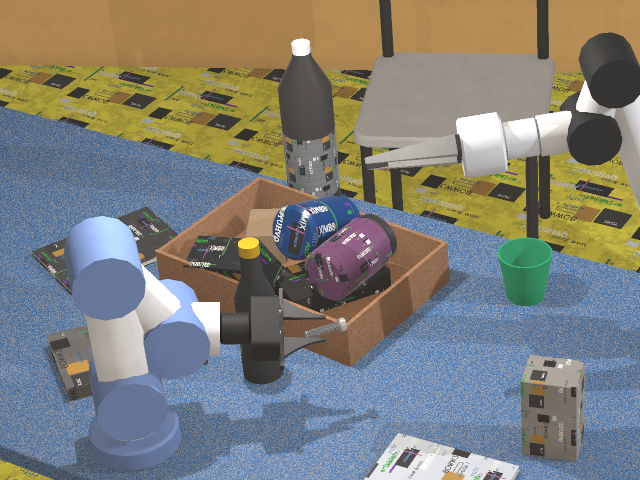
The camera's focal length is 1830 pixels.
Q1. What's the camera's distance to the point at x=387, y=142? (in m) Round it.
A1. Around 4.2 metres.

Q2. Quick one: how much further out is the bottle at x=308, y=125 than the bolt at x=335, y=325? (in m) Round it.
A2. It's 0.4 metres farther away.

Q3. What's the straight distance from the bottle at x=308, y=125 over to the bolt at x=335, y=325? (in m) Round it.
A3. About 0.5 metres.

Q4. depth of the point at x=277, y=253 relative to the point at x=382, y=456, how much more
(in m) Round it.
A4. It's 0.4 metres deeper.

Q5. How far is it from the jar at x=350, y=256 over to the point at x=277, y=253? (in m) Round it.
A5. ~0.2 metres

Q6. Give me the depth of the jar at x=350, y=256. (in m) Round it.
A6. That's 2.8 metres.

